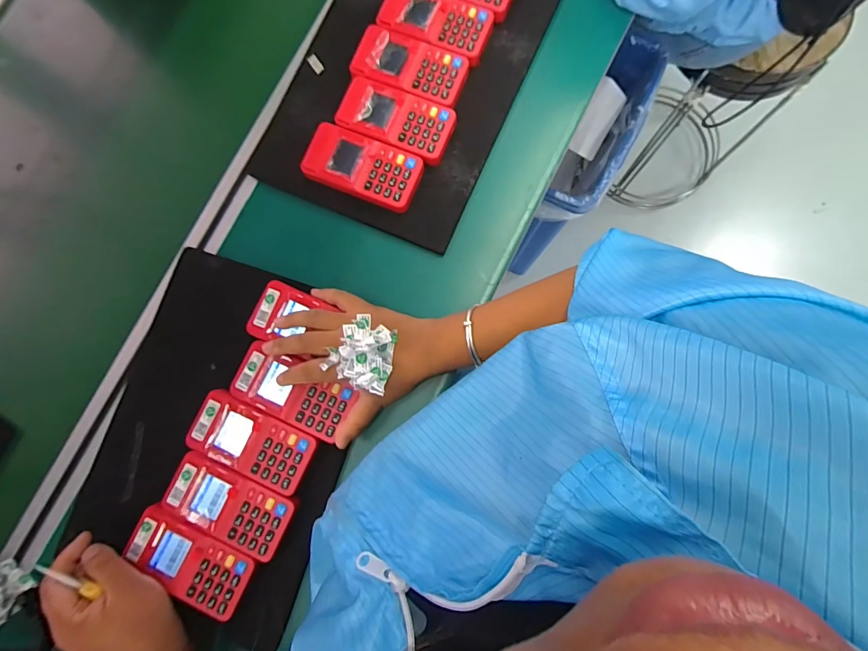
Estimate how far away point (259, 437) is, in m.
0.376
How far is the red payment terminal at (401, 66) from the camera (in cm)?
43.7
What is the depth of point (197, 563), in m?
0.366
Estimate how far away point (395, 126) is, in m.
0.420
